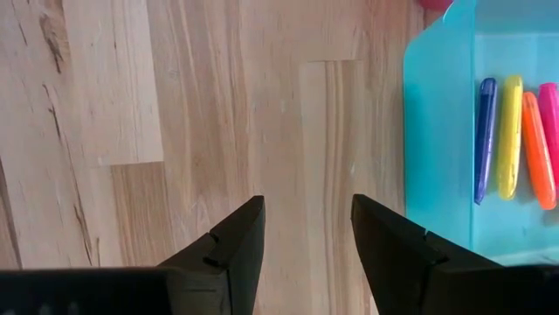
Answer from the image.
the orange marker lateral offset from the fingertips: 16.5 cm to the right
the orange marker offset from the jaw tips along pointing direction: 9.9 cm
